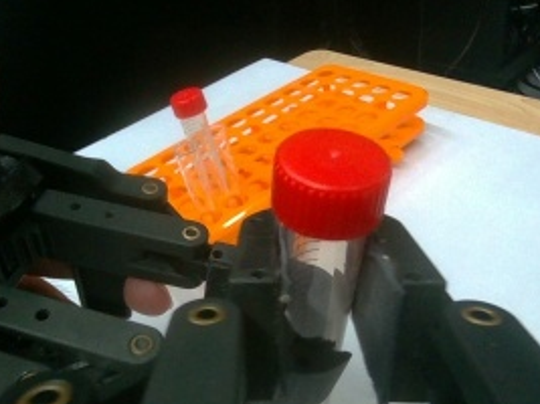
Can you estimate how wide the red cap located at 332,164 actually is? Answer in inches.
about 0.7 inches
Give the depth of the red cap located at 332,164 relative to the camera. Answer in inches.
about 2.9 inches
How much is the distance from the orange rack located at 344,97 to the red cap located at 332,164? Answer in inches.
about 13.0 inches
